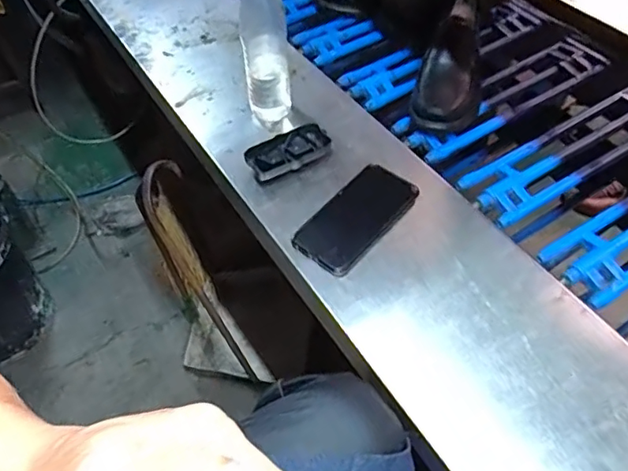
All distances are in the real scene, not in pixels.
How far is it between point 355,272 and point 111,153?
1403mm

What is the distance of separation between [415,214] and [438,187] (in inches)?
2.05

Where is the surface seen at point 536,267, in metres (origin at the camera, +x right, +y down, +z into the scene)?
(0.250, 0.035, 0.620)

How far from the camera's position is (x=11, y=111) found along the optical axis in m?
1.990

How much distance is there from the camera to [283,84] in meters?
0.748

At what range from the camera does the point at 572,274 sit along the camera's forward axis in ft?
2.166

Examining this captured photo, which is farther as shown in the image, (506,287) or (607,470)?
(506,287)

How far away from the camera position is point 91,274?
5.128 feet

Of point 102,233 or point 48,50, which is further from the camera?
point 102,233

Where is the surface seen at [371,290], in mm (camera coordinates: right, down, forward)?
(63, 61, 605)

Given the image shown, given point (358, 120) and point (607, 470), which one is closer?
point (607, 470)

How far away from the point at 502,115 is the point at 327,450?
1.958ft

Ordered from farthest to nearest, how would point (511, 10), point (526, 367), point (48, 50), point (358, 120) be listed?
point (48, 50), point (511, 10), point (358, 120), point (526, 367)

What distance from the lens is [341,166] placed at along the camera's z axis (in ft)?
2.353

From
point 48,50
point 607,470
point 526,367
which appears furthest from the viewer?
point 48,50

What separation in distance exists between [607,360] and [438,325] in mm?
167

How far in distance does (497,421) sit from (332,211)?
0.949 ft

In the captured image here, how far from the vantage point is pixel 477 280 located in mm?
616

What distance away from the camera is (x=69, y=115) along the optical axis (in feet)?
5.305

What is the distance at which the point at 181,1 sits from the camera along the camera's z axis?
3.261 ft

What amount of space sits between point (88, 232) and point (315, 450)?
4.332 ft

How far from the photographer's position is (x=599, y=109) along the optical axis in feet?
2.797

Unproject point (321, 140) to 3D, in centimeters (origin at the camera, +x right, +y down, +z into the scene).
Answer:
(1.0, -12.9, 72.6)
